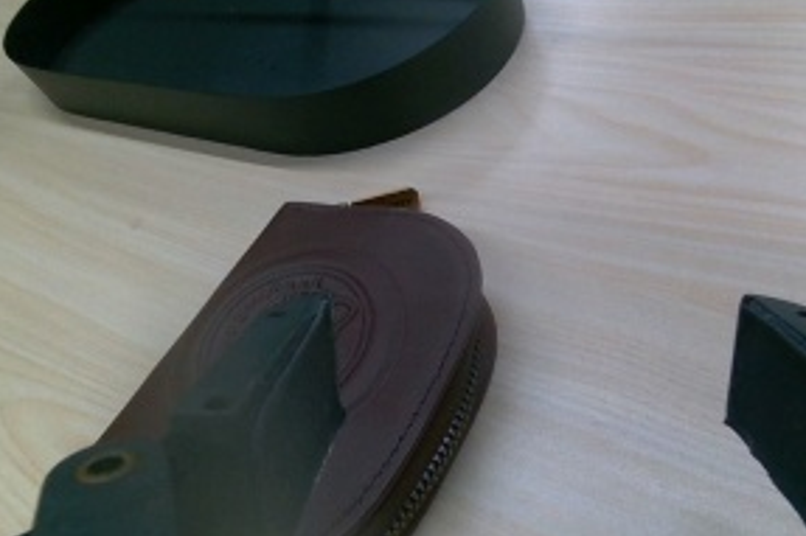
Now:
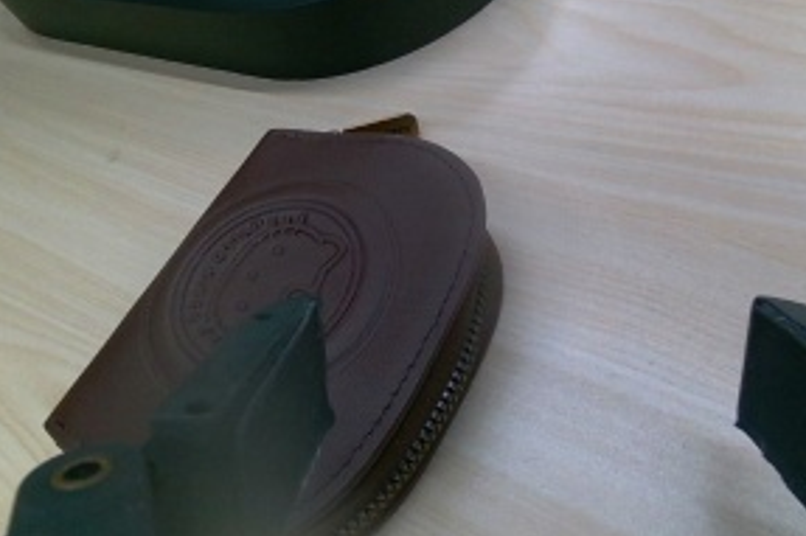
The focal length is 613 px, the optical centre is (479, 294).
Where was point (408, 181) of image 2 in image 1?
[412, 248]
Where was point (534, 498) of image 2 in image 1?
[527, 535]
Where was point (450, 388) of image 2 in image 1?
[450, 434]
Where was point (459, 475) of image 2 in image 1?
[458, 516]
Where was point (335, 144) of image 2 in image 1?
[346, 216]
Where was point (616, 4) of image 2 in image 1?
[595, 92]
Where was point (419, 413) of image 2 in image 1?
[423, 456]
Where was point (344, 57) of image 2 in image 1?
[351, 136]
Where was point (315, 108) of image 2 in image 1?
[325, 181]
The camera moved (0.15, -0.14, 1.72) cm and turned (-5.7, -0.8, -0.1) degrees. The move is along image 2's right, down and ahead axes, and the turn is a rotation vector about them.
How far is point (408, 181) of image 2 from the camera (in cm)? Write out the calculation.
Match in image 1: (412, 248)
Lens distortion: small
Without the rotation = (412, 248) rotated by (5.7, 0.8, 0.1) degrees = (420, 186)
Disparity in x = 420 − 408 = 12 px
Pixels from centre = 420 − 479 = -59 px
Depth = (focal length × move right − pixels from centre × move ahead) ÷ disparity = (613 × 0.15 − (-59) × 1.72) ÷ 12 = (91.95 − (-101.48)) ÷ 12 = 193.43 ÷ 12 = 16.1 cm
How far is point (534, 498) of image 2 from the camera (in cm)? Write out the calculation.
Match in image 1: (527, 535)
Lens distortion: small
Without the rotation = (527, 535) rotated by (5.7, 0.8, 0.1) degrees = (534, 467)
Disparity in y = 467 − 498 = -31 px
Pixels from centre = 467 − 294 = 173 px
Depth = (focal length × move down − pixels from centre × move ahead) ÷ disparity = (613 × (-0.14) − 173 × 1.72) ÷ (-31) = (-85.82 − 297.56) ÷ (-31) = -383.38 ÷ (-31) = 12.4 cm
